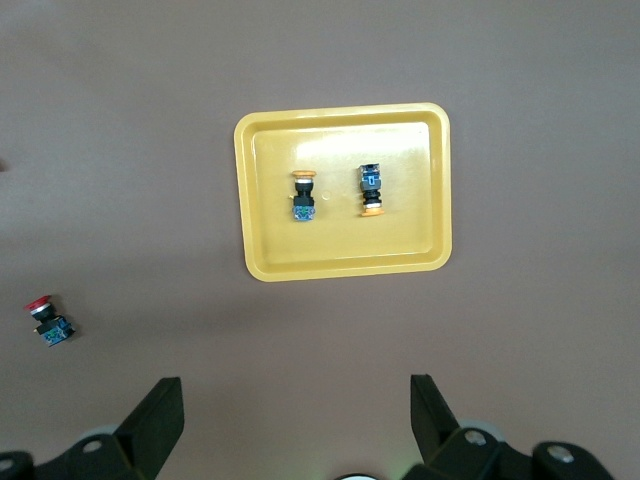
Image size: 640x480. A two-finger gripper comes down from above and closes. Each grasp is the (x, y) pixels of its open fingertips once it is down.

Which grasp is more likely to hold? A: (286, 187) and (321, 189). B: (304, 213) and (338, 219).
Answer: A

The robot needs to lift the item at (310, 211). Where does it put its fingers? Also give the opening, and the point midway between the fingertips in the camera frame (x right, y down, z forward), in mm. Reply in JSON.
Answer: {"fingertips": [[288, 194], [319, 194]], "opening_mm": 50, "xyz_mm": [-30, -76, 626]}

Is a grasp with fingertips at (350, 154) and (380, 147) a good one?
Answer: No

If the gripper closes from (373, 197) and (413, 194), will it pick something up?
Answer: No

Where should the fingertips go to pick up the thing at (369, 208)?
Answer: [[353, 191], [384, 188]]

